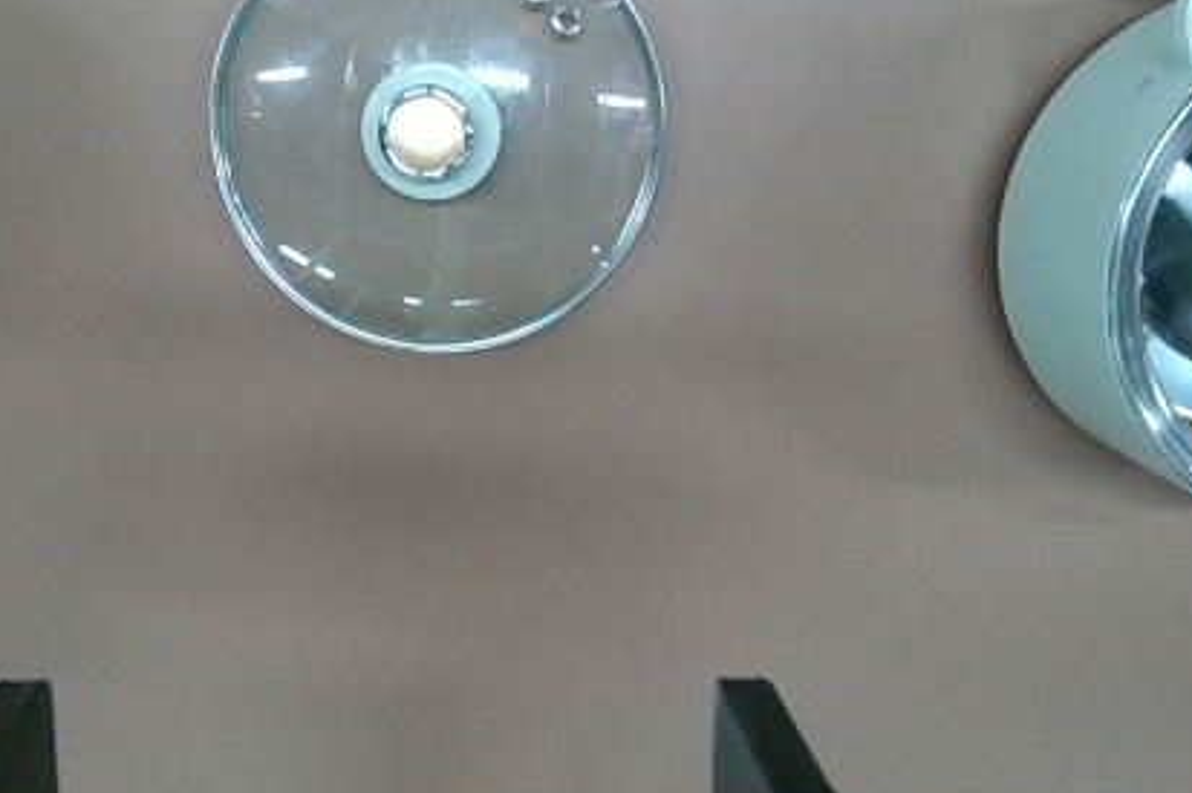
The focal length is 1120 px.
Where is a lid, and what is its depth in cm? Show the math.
Location: (440, 82)
Opposite edges: (212, 122), (662, 122)
Size in pixels = 662 - 212 = 450 px
Physical size: about 23.7 cm
Depth = focal length * physical size / size in pixels = 1120 * 23.7 / 450 = 59.0 cm
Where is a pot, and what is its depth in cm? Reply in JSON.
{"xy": [1106, 295], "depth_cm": 46.2}
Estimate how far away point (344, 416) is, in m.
0.62
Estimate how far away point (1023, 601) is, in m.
0.61
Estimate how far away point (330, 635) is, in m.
0.64
